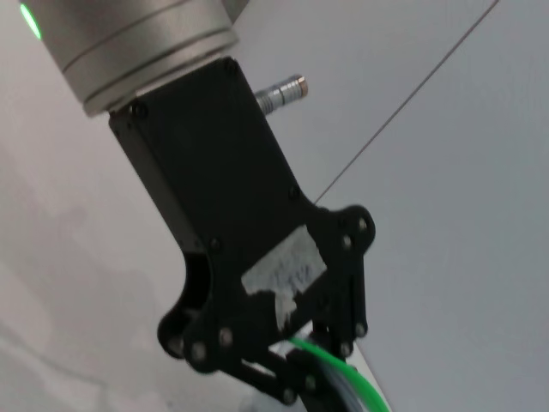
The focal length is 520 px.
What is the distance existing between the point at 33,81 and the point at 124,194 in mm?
103

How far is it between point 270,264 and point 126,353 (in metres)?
0.188

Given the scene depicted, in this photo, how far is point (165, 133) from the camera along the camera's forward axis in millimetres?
129

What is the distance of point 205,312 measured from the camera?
12.8 centimetres

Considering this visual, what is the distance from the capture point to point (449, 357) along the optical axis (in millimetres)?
413

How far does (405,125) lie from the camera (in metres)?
0.478

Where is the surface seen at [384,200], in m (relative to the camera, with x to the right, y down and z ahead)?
(0.097, -0.006, 0.482)

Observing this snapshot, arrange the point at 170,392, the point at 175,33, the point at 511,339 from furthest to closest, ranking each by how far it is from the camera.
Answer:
the point at 511,339
the point at 170,392
the point at 175,33

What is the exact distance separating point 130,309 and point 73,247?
0.050 metres

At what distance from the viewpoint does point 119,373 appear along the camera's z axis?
0.282 m

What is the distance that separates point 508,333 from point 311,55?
1.178 feet

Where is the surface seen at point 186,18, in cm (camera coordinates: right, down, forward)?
(-2.2, -4.4, 12.3)

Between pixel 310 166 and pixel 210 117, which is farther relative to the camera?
pixel 310 166

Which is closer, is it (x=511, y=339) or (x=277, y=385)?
(x=277, y=385)

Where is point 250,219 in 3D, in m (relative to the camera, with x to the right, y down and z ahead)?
(-0.008, 0.003, 0.137)

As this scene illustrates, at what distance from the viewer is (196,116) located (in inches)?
5.25

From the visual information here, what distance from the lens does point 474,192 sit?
1.371 feet

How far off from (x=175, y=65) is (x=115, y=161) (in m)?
0.272

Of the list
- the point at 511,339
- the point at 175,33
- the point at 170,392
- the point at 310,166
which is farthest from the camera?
the point at 310,166

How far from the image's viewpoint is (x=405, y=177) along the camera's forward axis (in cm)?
46.9

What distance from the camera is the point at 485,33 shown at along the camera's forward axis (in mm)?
434

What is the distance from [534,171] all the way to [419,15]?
19.0 centimetres

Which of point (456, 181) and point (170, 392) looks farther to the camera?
point (456, 181)
